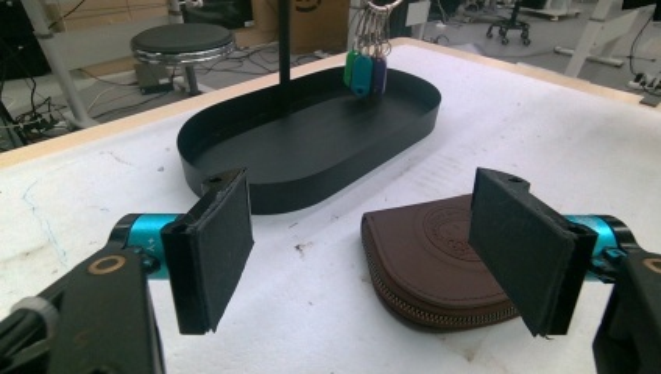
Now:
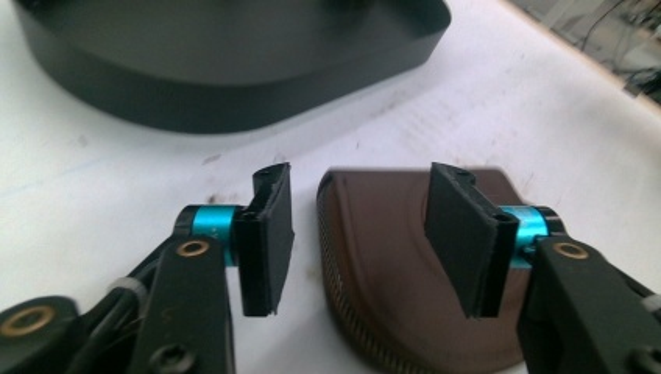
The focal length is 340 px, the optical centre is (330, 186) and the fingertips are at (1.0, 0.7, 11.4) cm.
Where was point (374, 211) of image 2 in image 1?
[394, 232]
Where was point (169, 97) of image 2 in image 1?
[264, 193]
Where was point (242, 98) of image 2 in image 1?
[304, 185]
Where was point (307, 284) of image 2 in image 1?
[363, 285]
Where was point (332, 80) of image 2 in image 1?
[359, 161]
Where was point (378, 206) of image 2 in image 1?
[395, 229]
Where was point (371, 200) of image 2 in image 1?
[391, 226]
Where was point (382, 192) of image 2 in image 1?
[398, 221]
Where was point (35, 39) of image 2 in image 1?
[187, 173]
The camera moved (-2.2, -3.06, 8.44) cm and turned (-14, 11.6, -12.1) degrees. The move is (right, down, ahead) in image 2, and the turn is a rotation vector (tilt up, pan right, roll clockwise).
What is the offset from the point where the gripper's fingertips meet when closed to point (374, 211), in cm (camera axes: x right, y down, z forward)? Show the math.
Same point in image 1: (394, 232)
Lens distortion: small
Corrected for the turn = (394, 232) rotated by (14, -11.6, 12.1) degrees = (322, 154)
Shift in y = 154 - 211 = -57 px
Pixels from centre = 154 - 186 = -32 px
Depth = (focal length × move down - pixels from centre × move ahead) / shift = (340 × (-3.06) - (-32) × 8.44) / (-57) = (-1040.4 - (-270.08)) / (-57) = -770.32 / (-57) = 13.5 cm
Right of the camera = (x - centre x) × depth / focal length = (374 - 330) × 13.5 / 340 = 1.7 cm
Down from the camera = (y - centre y) × depth / focal length = (211 - 186) × 13.5 / 340 = 1.0 cm
Offset = (right, down, depth) - fingertips = (1.7, 1.0, 13.5) - (1.0, 0.7, 11.4) = (0.7, 0.3, 2.1) cm
Would the fingertips close on that exact spot? no
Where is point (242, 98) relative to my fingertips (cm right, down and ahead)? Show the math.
Same point in image 1: (304, 185)
Lens distortion: small
Corrected for the turn = (304, 185) rotated by (14, -11.6, 12.1) degrees = (241, 85)
Shift in y = 85 - 98 = -13 px
Pixels from centre = 85 - 186 = -101 px
Depth = (focal length × move down - pixels from centre × move ahead) / shift = (340 × (-3.06) - (-101) × 8.44) / (-13) = (-1040.4 - (-852.44)) / (-13) = -187.96 / (-13) = 14.5 cm
Right of the camera = (x - centre x) × depth / focal length = (242 - 330) × 14.5 / 340 = -3.8 cm
Down from the camera = (y - centre y) × depth / focal length = (98 - 186) × 14.5 / 340 = -3.8 cm
Offset = (right, down, depth) - fingertips = (-3.8, -3.8, 14.5) - (1.0, 0.7, 11.4) = (-4.8, -4.5, 3.1) cm
Would the fingertips close on that exact spot? no
